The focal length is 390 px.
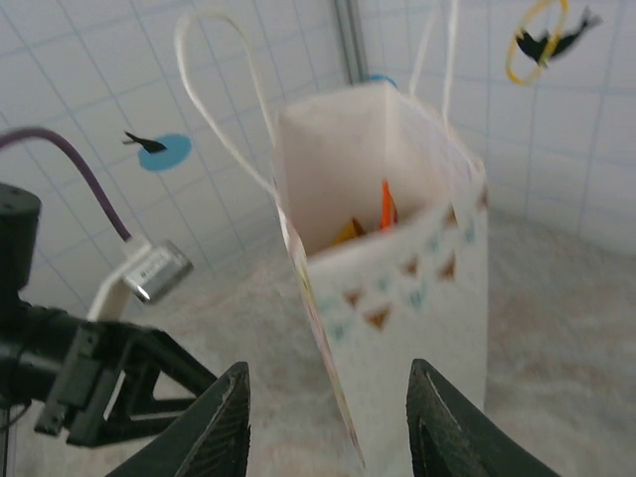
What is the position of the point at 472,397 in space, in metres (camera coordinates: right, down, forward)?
(0.119, 0.125, 0.306)

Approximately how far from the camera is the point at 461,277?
0.223 m

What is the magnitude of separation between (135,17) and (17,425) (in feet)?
1.795

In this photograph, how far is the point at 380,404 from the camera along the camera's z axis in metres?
0.254

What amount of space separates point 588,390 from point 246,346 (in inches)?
14.63

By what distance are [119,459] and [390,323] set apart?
0.374 meters

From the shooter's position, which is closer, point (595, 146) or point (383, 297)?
point (383, 297)

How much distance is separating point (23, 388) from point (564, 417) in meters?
0.420

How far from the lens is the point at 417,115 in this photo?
0.287m

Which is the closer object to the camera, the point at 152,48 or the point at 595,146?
the point at 595,146

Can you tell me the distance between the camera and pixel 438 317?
23.0cm

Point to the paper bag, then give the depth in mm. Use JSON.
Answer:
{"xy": [417, 298], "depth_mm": 211}

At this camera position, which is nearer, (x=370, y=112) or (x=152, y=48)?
(x=370, y=112)

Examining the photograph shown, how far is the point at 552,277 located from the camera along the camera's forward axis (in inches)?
18.59

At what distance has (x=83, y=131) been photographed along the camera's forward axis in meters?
0.532

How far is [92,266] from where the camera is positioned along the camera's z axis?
1.987ft

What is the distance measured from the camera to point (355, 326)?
20.1 centimetres

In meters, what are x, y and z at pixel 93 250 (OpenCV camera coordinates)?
(-0.353, 0.018, 0.598)
